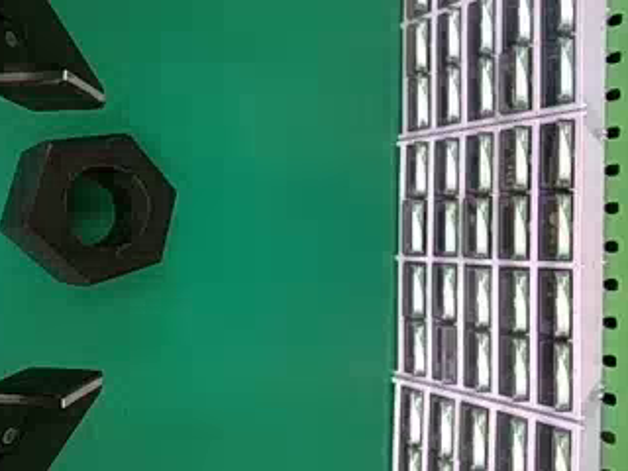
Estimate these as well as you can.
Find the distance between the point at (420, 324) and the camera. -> It's roughly 22.3 in from the lens.
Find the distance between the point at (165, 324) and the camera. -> It's roughly 13.6 in from the lens.
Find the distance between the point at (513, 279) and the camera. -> It's roughly 19.6 in from the lens.
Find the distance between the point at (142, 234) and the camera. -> It's roughly 10.5 in from the lens.
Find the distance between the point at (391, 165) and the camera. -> It's roughly 23.3 in from the lens.
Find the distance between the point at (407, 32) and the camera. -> It's roughly 23.4 in from the lens.
